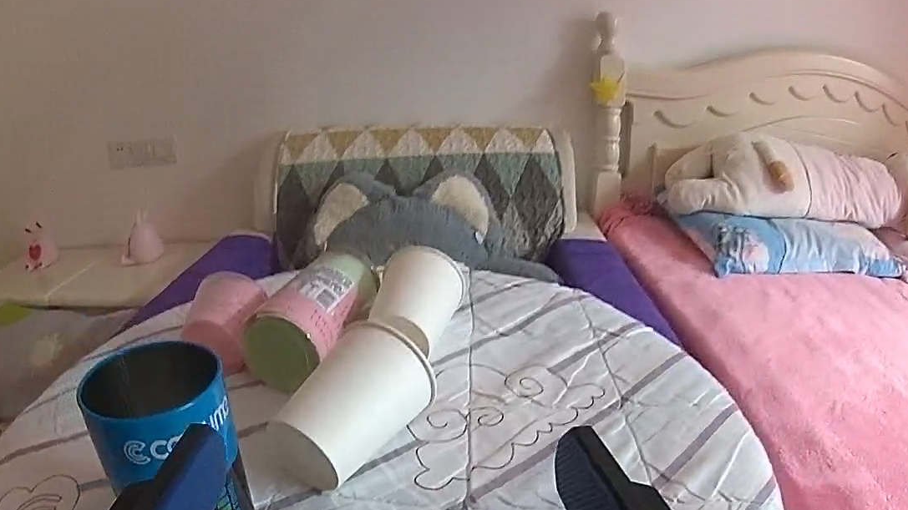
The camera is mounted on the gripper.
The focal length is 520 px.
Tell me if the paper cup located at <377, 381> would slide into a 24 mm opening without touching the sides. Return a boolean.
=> false
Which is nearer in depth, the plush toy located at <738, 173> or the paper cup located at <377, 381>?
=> The paper cup is closer.
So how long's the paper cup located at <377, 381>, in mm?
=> Roughly 104 mm.
